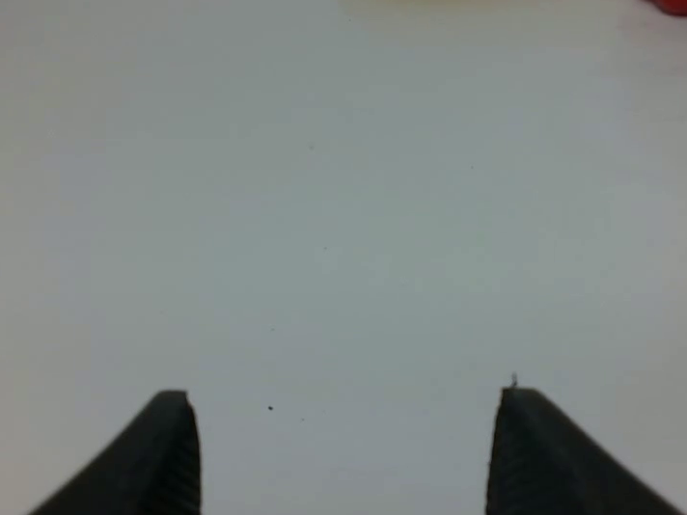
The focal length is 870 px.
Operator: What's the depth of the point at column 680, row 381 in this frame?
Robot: I'd estimate 11.1 in.
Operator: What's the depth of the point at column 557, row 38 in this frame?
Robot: I'd estimate 17.3 in.
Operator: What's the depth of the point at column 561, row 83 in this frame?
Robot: I'd estimate 16.2 in.
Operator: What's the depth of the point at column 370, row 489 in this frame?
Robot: I'd estimate 10.3 in.
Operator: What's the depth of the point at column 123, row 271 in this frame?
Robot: I'd estimate 13.2 in.
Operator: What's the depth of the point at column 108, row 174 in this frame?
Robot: I'd estimate 15.1 in.
